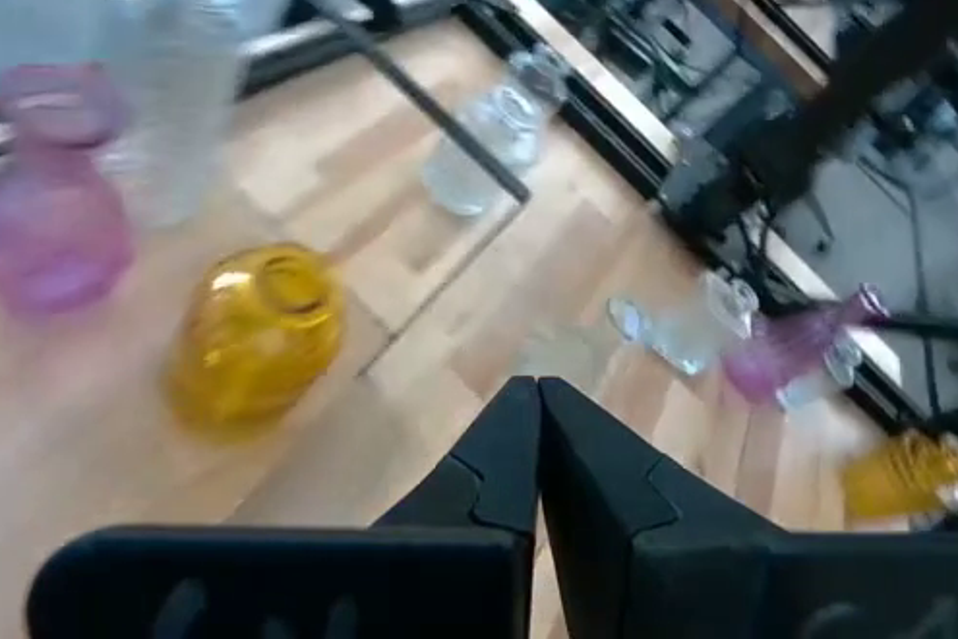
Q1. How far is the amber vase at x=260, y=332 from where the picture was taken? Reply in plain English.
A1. Close to 0.236 meters.

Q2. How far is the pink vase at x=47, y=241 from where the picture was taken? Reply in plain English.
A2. Close to 0.231 meters.

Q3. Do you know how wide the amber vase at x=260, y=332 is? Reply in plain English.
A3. 0.057 meters, roughly.

